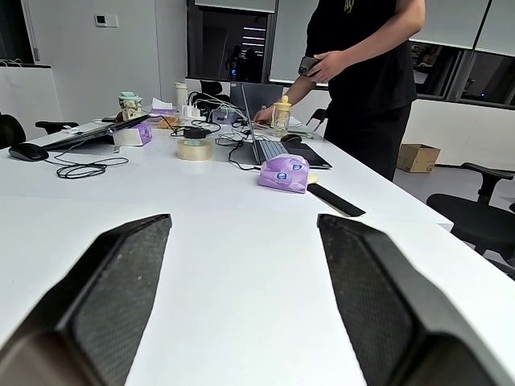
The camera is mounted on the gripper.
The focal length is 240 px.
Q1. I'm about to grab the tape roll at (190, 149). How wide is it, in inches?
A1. About 4.0 inches.

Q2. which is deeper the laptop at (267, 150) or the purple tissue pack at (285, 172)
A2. The laptop.

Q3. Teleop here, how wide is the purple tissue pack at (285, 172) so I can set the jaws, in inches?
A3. About 4.5 inches.

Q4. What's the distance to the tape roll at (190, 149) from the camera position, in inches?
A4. About 28.9 inches.

